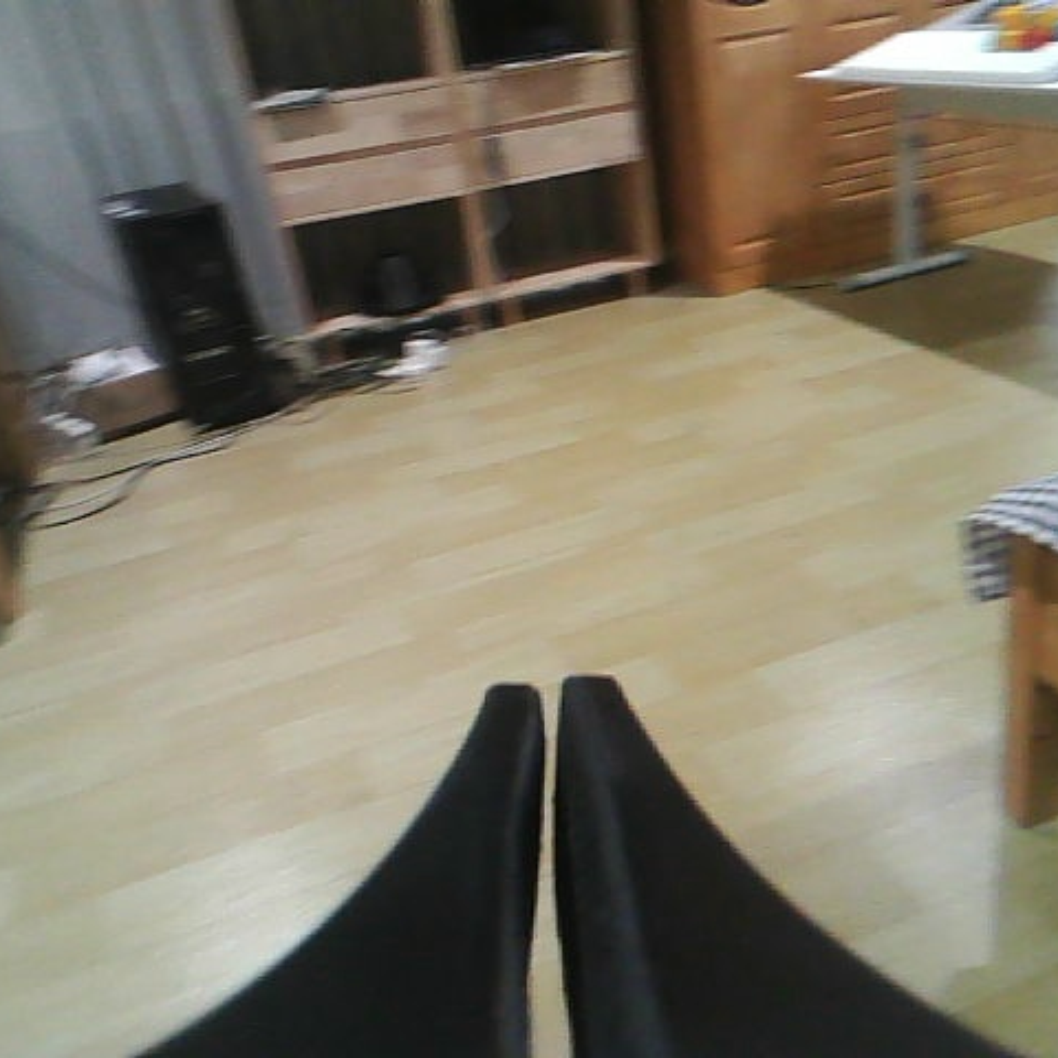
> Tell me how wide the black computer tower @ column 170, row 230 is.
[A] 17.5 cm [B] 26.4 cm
[B] 26.4 cm
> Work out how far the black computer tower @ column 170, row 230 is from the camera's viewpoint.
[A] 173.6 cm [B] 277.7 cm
[B] 277.7 cm
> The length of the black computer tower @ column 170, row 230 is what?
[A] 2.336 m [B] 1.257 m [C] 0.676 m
[C] 0.676 m
